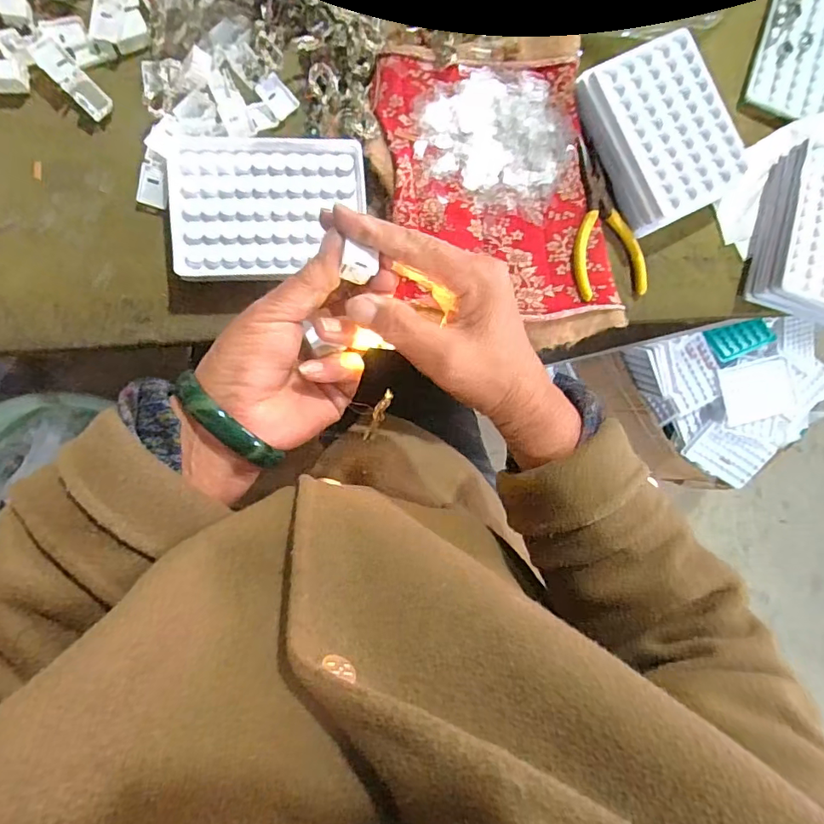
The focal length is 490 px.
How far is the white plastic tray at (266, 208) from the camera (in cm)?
34.5
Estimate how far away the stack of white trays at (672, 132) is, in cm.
37.7
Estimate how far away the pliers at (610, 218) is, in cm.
38.2
